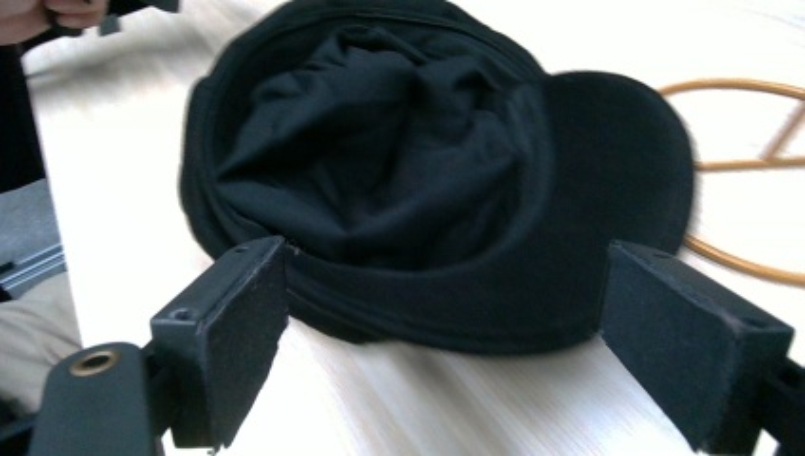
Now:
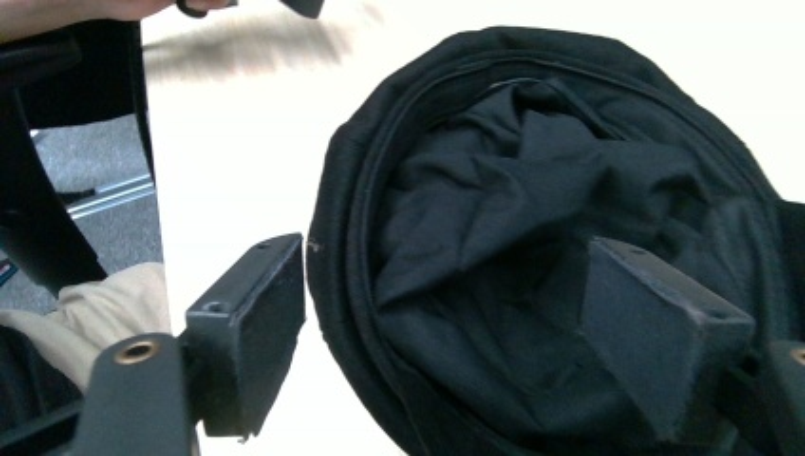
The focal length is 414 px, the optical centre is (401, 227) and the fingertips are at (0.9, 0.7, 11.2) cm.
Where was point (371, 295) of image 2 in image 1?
[214, 173]
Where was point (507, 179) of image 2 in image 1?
[314, 77]
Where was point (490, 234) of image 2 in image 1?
[301, 112]
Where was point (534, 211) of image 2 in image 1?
[335, 94]
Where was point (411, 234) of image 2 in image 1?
[245, 131]
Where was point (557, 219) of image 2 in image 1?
[361, 102]
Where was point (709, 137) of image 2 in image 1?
[500, 50]
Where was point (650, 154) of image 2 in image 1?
[450, 64]
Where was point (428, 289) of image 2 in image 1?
[255, 160]
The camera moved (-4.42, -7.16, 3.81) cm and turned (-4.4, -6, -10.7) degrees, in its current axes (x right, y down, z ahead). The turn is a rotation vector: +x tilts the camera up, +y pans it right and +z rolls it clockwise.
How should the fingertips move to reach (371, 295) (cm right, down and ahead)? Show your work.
Same point in image 1: (214, 173)
Lens distortion: small
Corrected for the turn = (214, 173) rotated by (4.4, 6, 10.7) degrees = (277, 114)
Shift in y = 114 - 295 = -181 px
Pixels from centre = 114 - 227 = -113 px
Depth = (focal length * move down - pixels from centre * move ahead) / shift = (414 * (-7.16) - (-113) * 3.81) / (-181) = (-2964.24 - (-430.53)) / (-181) = -2533.71 / (-181) = 14.0 cm
Right of the camera = (x - centre x) * depth / focal length = (371 - 401) * 14.0 / 414 = -1.0 cm
Down from the camera = (y - centre y) * depth / focal length = (295 - 227) * 14.0 / 414 = 2.3 cm
Offset = (right, down, depth) - fingertips = (-1.0, 2.3, 14.0) - (0.9, 0.7, 11.2) = (-1.9, 1.6, 2.8) cm
Is that point where the fingertips would close? no
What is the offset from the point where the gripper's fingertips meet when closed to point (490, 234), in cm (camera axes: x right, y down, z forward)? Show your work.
Same point in image 1: (301, 112)
Lens distortion: small
Corrected for the turn = (301, 112) rotated by (4.4, 6, 10.7) degrees = (370, 67)
Shift in y = 67 - 234 = -167 px
Pixels from centre = 67 - 227 = -160 px
Depth = (focal length * move down - pixels from centre * move ahead) / shift = (414 * (-7.16) - (-160) * 3.81) / (-167) = (-2964.24 - (-609.6)) / (-167) = -2354.64 / (-167) = 14.1 cm
Right of the camera = (x - centre x) * depth / focal length = (490 - 401) * 14.1 / 414 = 3.0 cm
Down from the camera = (y - centre y) * depth / focal length = (234 - 227) * 14.1 / 414 = 0.2 cm
Offset = (right, down, depth) - fingertips = (3.0, 0.2, 14.1) - (0.9, 0.7, 11.2) = (2.1, -0.5, 2.9) cm
Is that point where the fingertips would close? no
